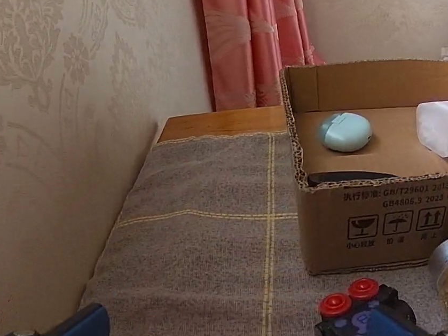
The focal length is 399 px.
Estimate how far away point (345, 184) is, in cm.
22.9
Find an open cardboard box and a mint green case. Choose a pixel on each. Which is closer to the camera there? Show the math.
Open cardboard box: pixel (446, 203), depth: about 23.6 cm
Mint green case: pixel (344, 132), depth: about 36.5 cm
Compare the depths: 23.6 < 36.5
Closer to the camera: open cardboard box
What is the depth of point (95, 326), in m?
0.122
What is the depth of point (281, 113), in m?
0.493
